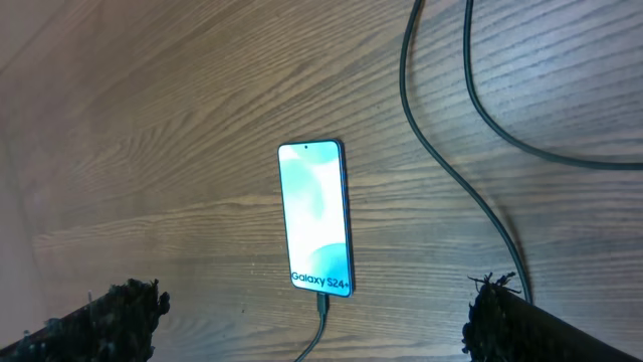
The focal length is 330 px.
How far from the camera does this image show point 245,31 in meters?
0.358

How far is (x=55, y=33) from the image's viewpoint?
0.580 metres

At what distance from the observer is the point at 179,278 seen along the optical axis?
0.485 m

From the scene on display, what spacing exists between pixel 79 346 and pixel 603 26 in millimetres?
302

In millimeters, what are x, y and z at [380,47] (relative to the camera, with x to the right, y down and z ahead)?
(54, -115, 284)

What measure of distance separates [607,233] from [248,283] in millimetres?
355

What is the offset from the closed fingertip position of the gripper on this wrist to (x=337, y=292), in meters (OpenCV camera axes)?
(0.019, 0.080, 0.239)

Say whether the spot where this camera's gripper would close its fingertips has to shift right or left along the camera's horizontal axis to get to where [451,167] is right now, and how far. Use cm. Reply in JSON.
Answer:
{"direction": "right", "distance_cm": 10.9}

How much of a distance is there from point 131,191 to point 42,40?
0.368 meters

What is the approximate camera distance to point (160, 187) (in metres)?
0.478

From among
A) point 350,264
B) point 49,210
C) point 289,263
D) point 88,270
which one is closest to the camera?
point 350,264

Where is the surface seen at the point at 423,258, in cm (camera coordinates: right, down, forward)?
(9.4, 7.1, 29.1)

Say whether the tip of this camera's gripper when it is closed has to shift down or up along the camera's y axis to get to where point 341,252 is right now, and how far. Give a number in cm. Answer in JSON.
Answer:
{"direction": "down", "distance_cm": 3.8}

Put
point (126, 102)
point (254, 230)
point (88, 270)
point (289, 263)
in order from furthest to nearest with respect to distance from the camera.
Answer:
point (88, 270) > point (126, 102) > point (254, 230) > point (289, 263)

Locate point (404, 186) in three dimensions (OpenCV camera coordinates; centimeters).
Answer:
(7.6, 0.6, 29.1)

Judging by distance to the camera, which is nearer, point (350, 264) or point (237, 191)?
point (350, 264)

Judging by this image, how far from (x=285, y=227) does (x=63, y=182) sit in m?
0.554

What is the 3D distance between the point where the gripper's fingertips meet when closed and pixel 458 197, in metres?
0.210

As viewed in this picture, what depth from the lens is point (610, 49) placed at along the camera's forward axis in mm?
208

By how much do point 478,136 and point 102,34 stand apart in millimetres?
557

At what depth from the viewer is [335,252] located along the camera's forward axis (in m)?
0.328

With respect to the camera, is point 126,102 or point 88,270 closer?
point 126,102

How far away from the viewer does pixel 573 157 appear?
226mm

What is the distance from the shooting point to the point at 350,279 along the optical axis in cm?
32.4

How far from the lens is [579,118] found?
221 mm

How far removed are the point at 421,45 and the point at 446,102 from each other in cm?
5.1

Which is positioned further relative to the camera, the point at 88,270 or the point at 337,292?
the point at 88,270
